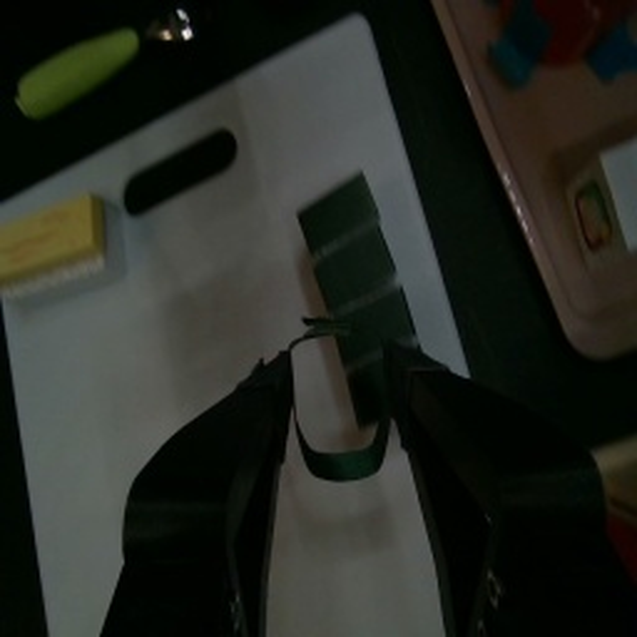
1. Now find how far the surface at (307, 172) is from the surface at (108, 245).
Looks like 0.123 metres.
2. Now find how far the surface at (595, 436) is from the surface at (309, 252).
Looks like 0.162 metres.
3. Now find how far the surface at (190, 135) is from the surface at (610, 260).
Looks like 0.243 metres.
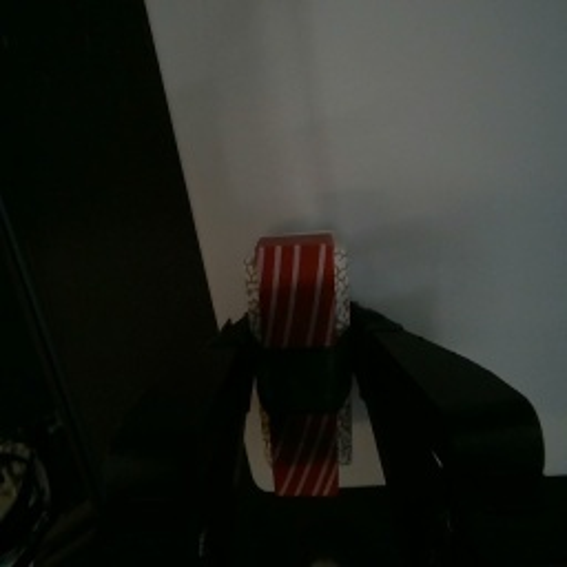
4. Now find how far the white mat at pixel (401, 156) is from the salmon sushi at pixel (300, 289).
Looks like 0.059 metres.
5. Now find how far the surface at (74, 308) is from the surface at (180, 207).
Looks like 0.076 metres.
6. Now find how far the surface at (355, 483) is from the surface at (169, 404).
Looks like 0.123 metres.
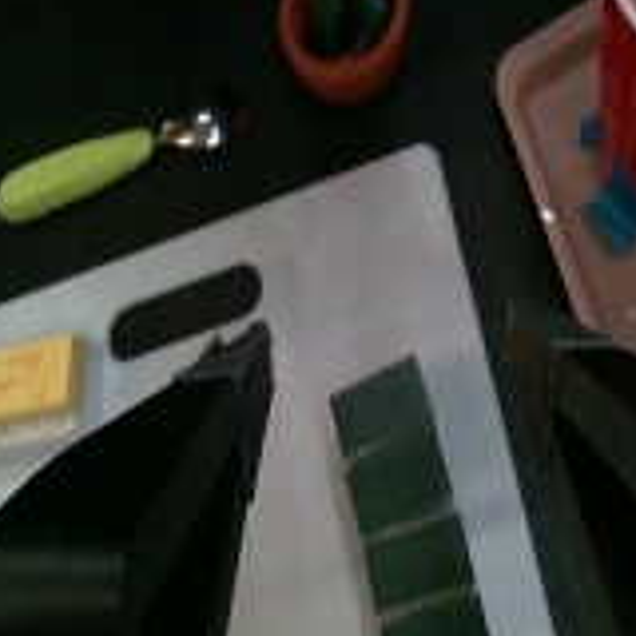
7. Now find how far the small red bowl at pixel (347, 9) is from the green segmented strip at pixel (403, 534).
Looks like 0.188 metres.
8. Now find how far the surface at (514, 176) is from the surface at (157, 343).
Looks like 0.183 metres.
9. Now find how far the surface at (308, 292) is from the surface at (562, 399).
Looks like 0.192 metres.
